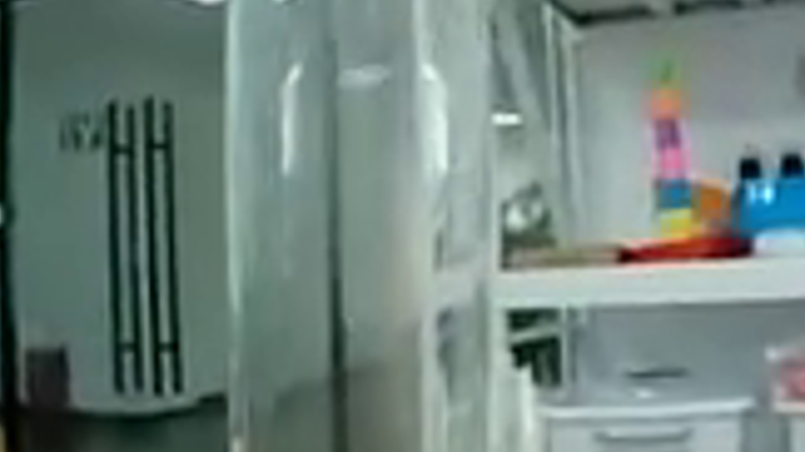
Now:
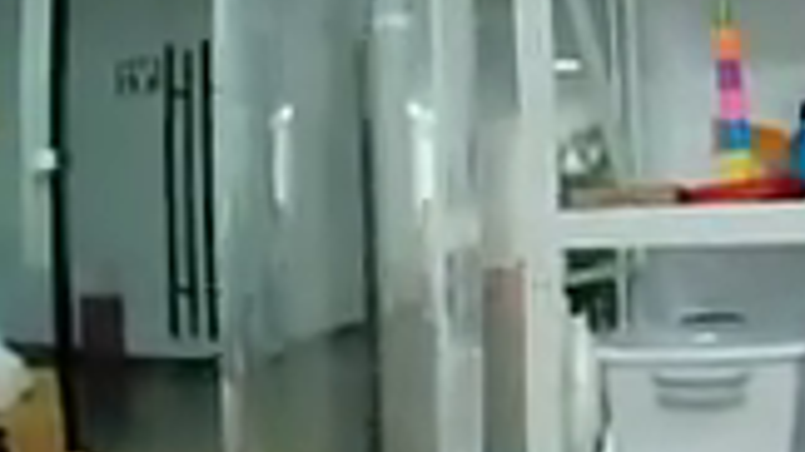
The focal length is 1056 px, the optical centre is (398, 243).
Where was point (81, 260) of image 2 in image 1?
[27, 315]
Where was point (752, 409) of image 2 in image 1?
out of view
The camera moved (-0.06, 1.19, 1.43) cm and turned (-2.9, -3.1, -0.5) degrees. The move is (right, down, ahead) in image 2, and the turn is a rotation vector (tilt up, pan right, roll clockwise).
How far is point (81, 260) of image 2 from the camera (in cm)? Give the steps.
Same point in image 1: (27, 315)
Lens distortion: too large to triangulate
Depth by eye ≈ 422.8 cm
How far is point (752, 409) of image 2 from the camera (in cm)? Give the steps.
Same point in image 1: out of view, so can't triangulate
Depth by eye ≈ 131.7 cm
